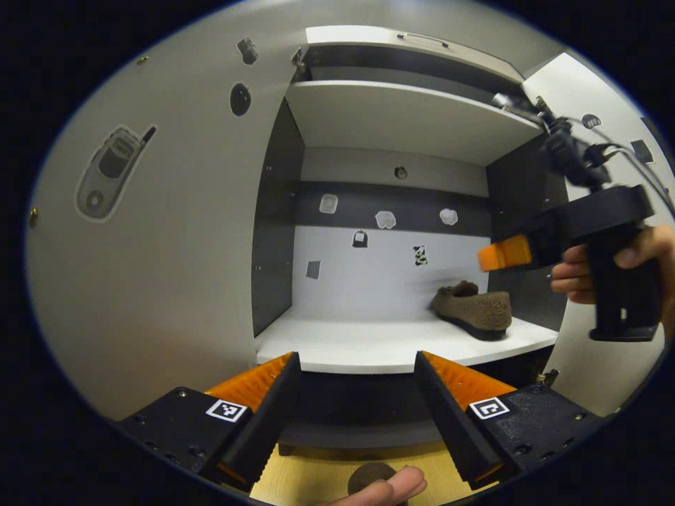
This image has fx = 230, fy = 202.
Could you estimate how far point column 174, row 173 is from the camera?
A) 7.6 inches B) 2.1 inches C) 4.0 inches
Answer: C) 4.0 inches
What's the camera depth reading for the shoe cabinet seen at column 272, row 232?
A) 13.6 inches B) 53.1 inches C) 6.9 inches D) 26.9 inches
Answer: A) 13.6 inches
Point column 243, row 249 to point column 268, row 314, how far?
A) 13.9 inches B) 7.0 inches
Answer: B) 7.0 inches
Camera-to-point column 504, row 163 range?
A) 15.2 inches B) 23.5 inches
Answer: A) 15.2 inches
